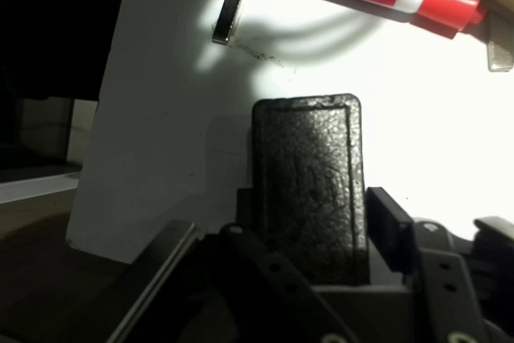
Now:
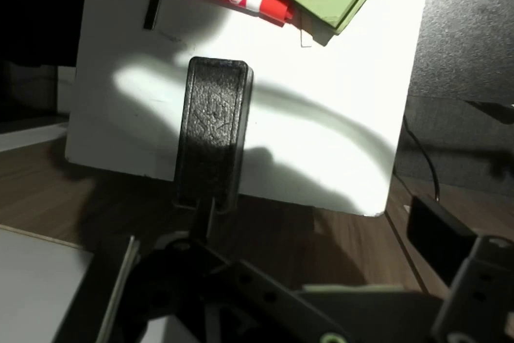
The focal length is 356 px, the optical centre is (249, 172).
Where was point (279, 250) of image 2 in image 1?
out of view
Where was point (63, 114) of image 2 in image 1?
[74, 164]
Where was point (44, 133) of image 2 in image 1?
[49, 184]
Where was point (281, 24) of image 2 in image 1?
[452, 34]
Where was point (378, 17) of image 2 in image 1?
out of view
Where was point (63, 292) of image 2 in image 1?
out of view
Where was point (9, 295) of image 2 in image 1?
out of view
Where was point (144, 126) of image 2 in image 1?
[200, 194]
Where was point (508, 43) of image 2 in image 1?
out of view
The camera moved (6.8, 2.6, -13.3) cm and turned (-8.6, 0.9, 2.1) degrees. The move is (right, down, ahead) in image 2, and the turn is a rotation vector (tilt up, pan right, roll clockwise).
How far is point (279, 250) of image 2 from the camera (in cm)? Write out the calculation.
In image 1: out of view, so can't triangulate
Depth ≈ 59.4 cm
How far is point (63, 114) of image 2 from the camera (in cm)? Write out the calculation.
In image 1: (74, 164)
Lens distortion: small
Without the rotation = (74, 164) rotated by (8.6, -0.9, -2.1) degrees = (63, 116)
Parallax in y = 116 - 114 = 2 px, too small to triangulate
Depth ≈ 139.5 cm
